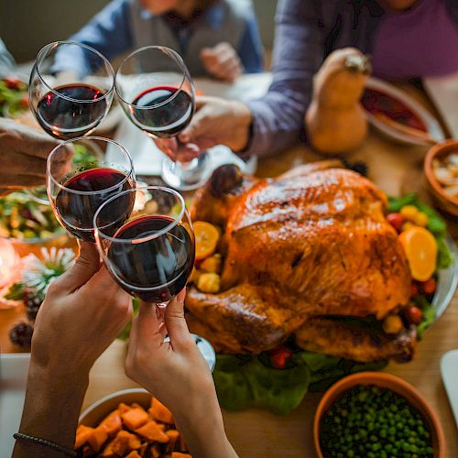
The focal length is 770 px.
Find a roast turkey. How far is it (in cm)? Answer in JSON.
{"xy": [303, 264], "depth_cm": 109.4}
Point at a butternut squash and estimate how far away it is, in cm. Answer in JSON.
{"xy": [338, 103], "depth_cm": 126.8}
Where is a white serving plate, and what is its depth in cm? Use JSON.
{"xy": [411, 106], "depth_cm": 137.9}
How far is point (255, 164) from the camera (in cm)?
130.7
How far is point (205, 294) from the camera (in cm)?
109.4
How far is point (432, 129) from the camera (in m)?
1.354
